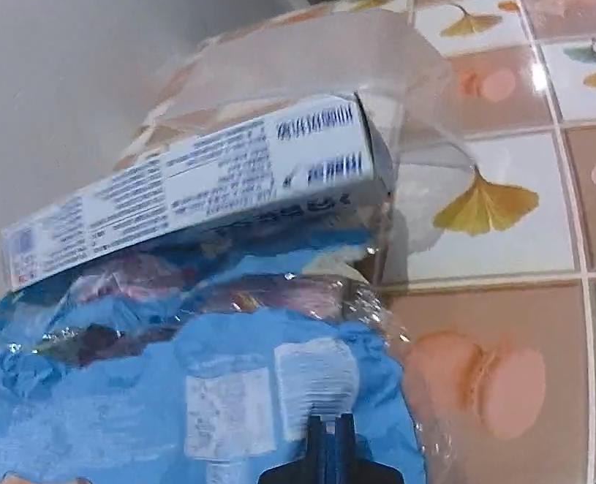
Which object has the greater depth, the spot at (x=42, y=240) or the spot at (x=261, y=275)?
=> the spot at (x=42, y=240)
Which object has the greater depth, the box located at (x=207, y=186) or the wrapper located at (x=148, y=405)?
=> the box
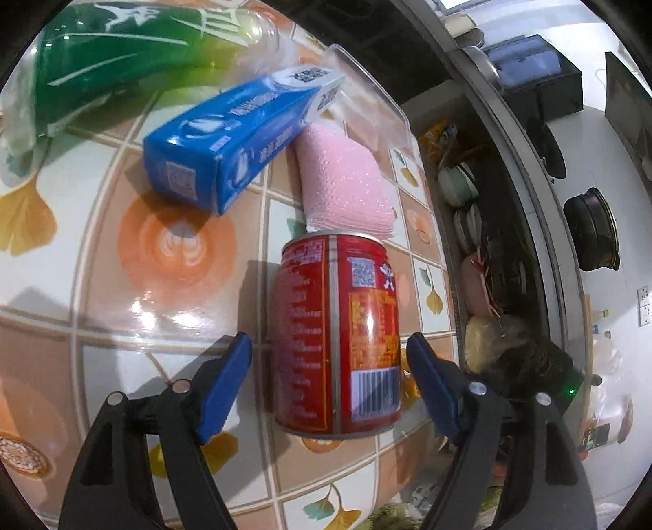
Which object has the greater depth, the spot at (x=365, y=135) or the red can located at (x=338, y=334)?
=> the spot at (x=365, y=135)
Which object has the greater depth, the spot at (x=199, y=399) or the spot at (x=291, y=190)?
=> the spot at (x=291, y=190)
